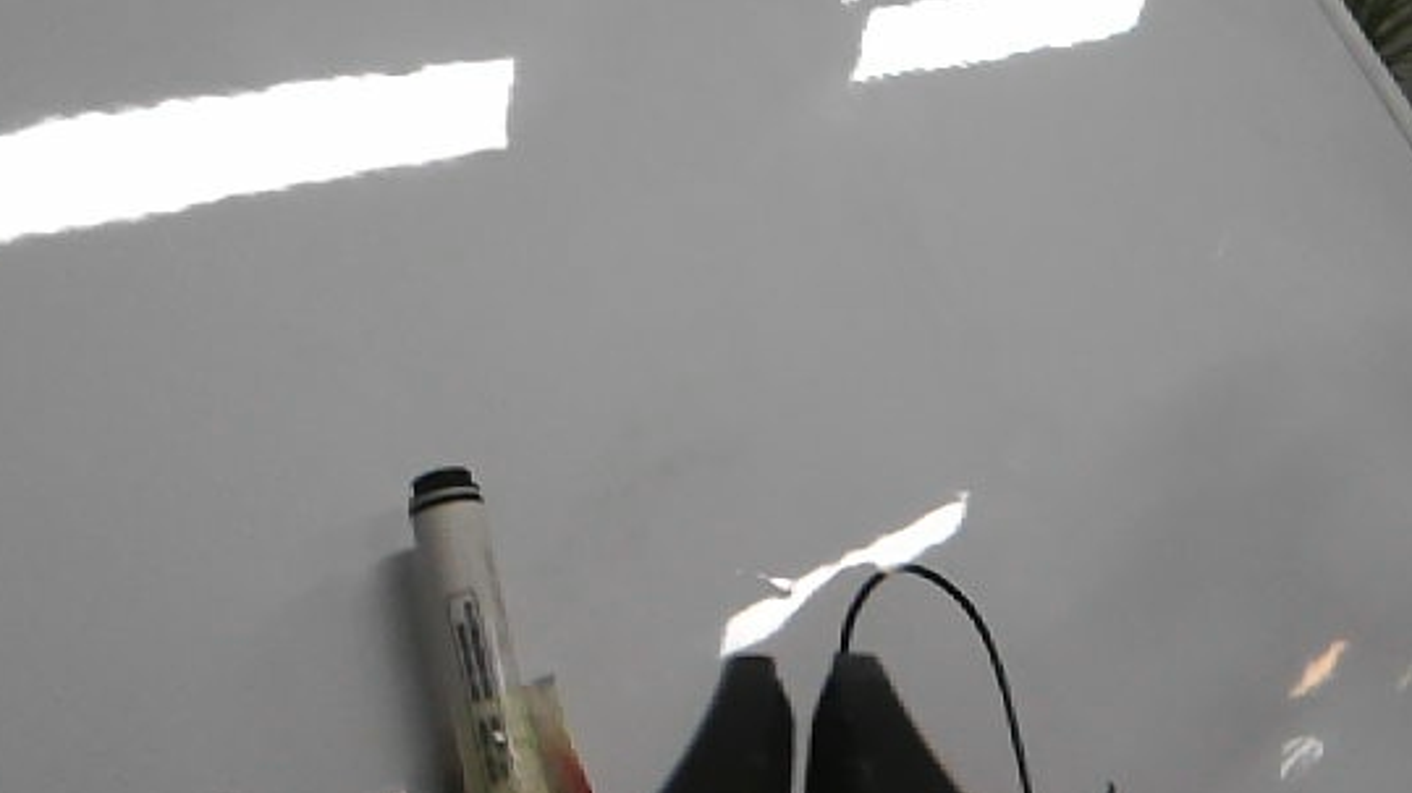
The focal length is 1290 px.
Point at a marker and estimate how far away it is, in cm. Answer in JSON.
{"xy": [470, 642], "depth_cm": 26.1}
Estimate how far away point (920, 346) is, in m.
0.395
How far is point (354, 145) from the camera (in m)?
0.322
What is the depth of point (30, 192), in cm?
27.6
